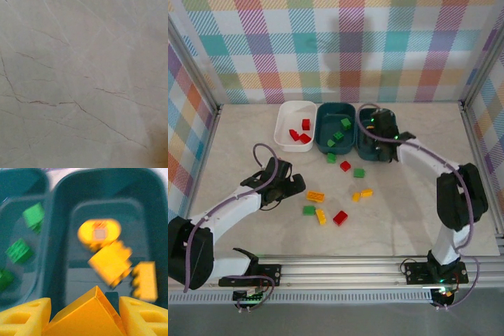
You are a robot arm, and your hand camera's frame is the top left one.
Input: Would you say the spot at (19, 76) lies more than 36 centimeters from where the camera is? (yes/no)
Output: no
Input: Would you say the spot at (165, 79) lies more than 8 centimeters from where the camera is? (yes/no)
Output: yes
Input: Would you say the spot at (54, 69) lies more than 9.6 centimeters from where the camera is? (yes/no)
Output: yes
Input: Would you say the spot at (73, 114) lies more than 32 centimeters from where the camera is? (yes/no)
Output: no
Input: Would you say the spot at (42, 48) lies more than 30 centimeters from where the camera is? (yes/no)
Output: no
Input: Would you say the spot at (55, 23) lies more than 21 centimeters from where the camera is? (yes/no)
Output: no
